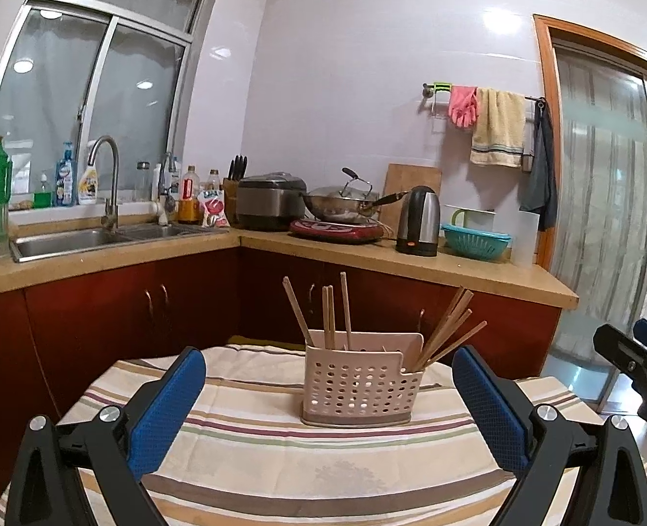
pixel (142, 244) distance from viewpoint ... 76.4cm.
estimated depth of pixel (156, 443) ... 6.9cm.
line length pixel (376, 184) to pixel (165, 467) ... 136.9cm.
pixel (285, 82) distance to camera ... 154.9cm.
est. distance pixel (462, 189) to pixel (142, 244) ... 126.8cm.
